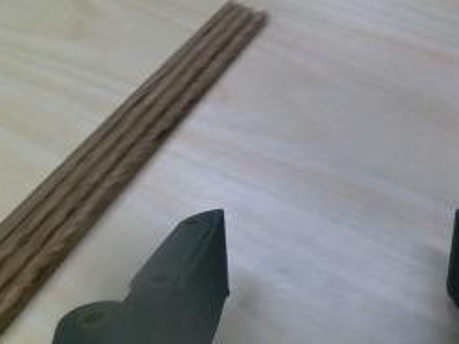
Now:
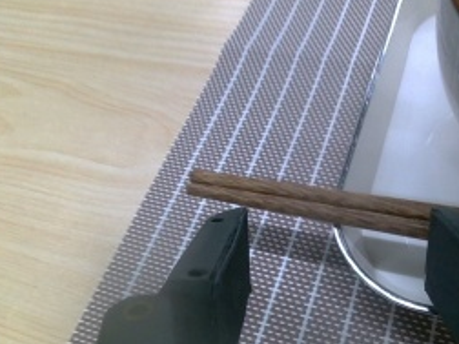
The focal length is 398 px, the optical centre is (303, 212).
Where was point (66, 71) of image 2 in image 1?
[389, 66]
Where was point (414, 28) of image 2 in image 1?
out of view
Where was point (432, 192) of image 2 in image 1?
out of view
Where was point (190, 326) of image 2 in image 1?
on the gripper
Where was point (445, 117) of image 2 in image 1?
out of view
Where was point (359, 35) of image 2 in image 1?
out of view
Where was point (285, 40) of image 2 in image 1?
out of view
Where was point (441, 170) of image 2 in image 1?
out of view
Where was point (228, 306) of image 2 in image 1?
on the gripper
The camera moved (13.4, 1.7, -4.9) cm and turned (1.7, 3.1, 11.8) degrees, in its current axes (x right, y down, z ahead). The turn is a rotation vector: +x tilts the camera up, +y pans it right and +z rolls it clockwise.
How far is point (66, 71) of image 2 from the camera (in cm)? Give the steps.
In image 1: (389, 66)
Lens distortion: small
With the camera's turn undone = (389, 66) rotated by (-1.7, -3.1, -11.8) degrees = (336, 68)
Disparity in x = 336 - 66 = 270 px
Pixels from centre = 336 - 303 = 33 px
Depth = (focal length * move right - pixels from centre * move ahead) / disparity = (398 * 13.4 - 33 * (-4.9)) / 270 = (5333.2 - (-161.7)) / 270 = 5494.9 / 270 = 20.4 cm
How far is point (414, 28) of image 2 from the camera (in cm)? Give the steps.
In image 1: out of view, so can't triangulate
Estimated depth ~ 17.4 cm
